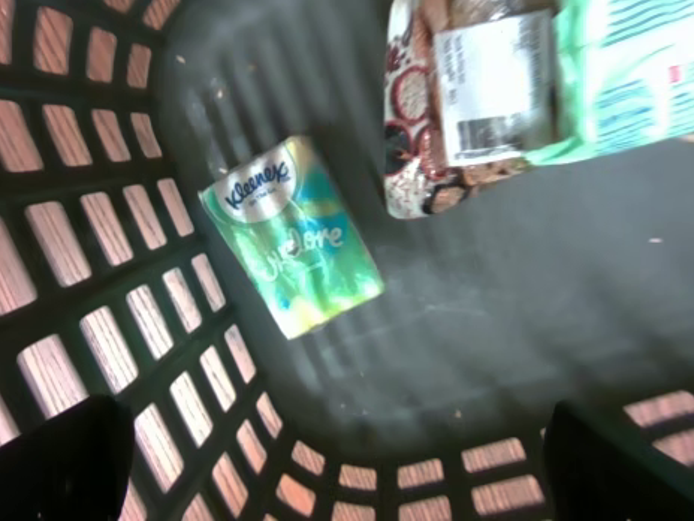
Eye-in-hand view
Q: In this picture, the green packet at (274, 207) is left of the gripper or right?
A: left
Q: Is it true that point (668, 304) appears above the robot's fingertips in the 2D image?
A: yes
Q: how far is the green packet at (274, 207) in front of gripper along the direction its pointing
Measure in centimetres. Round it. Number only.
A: 12
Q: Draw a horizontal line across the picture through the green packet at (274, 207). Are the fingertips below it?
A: yes
